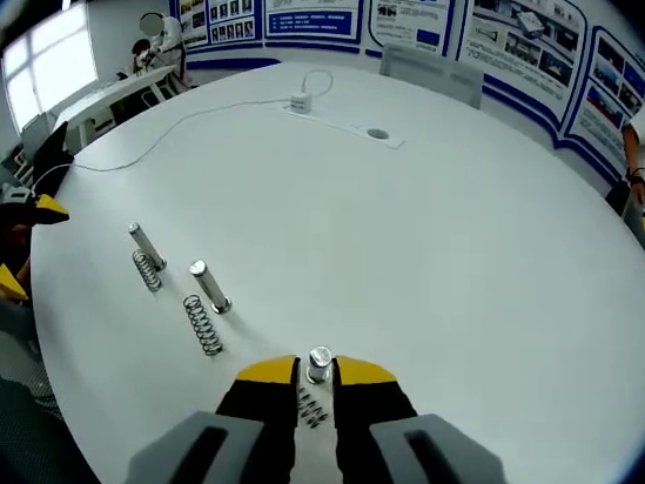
### Would you say the surface at 140,132 or the surface at 243,380 is farther from the camera? Reply in plain English.
Seen from the camera, of the surface at 140,132 and the surface at 243,380 the further one is the surface at 140,132.

### Between the surface at 415,236 and the surface at 320,322, how far is it, in centimeters? Reply in plain English.
The distance separating the surface at 320,322 and the surface at 415,236 is roughly 13.7 cm.

### what is distance of the surface at 321,199 to the camera
[centimeters] Reply in plain English.
The surface at 321,199 lies at roughly 28.0 cm from the camera.

### Tell me how far into the scene the surface at 415,236 sits, measured from the camera. [centimeters] Reply in plain English.
The camera is separated from the surface at 415,236 by 25.1 cm.

### Where along the depth axis is the surface at 153,276, counting from the camera, in centimeters? Reply in plain English.
The range from the camera to the surface at 153,276 is 19.5 cm.

